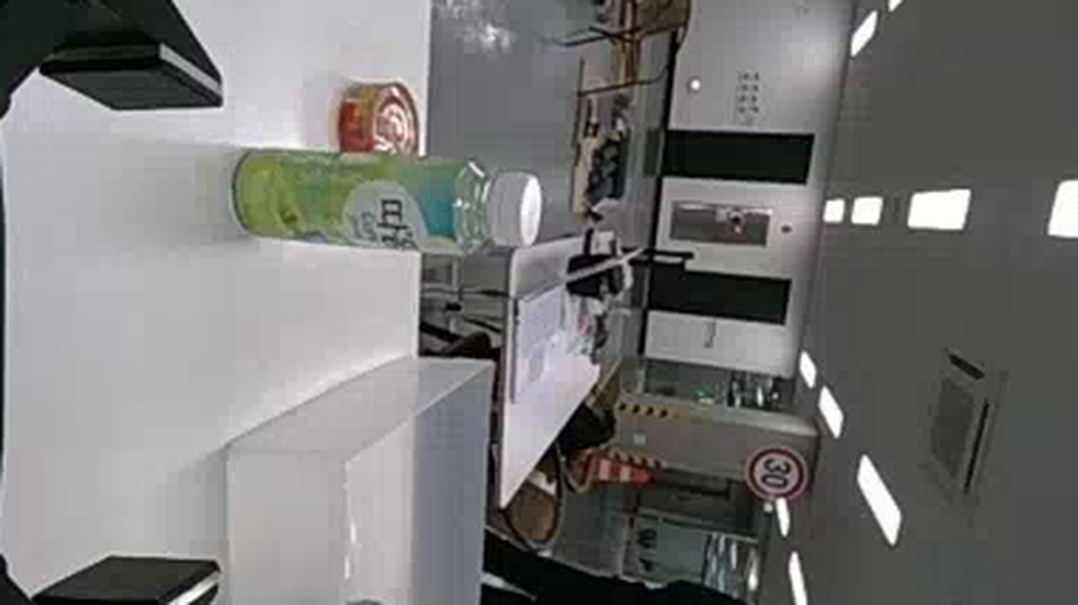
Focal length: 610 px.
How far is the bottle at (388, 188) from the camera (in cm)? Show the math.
Real size ~ 5.1 cm
Edge pixels: (383, 248), (392, 155)
Size in pixels = sqrt((392 - 383)**2 + (248 - 155)**2) = 93 px
Depth = focal length * real size / size in pixels = 610 * 5.1 / 93 = 33.5 cm
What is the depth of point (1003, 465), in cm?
317.3
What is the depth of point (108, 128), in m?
0.29
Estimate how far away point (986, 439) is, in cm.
332.0
